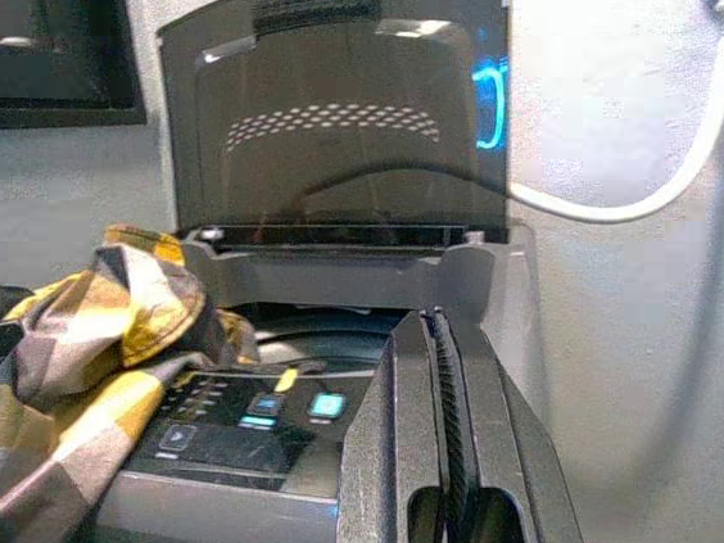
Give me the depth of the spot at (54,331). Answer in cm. I'd say 33.3 centimetres.
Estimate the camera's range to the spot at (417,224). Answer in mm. Around 598 millimetres.
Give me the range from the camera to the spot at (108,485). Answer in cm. Looks like 29.2 centimetres.
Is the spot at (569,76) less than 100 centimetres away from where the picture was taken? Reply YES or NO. YES.
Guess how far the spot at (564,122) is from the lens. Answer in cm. It's roughly 67.7 centimetres from the lens.
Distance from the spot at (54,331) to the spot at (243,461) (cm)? Close to 15.4 centimetres.
